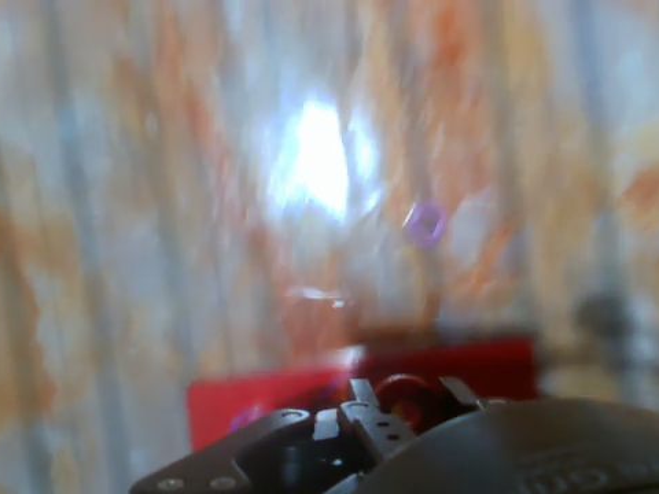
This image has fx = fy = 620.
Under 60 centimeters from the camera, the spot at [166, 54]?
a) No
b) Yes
b)
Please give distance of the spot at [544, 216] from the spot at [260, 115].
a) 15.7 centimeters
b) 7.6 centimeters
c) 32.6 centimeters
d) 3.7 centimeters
a)
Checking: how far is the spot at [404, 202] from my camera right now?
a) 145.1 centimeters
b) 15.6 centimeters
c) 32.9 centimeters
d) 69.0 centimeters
c)
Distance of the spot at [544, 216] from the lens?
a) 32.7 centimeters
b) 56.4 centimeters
a)
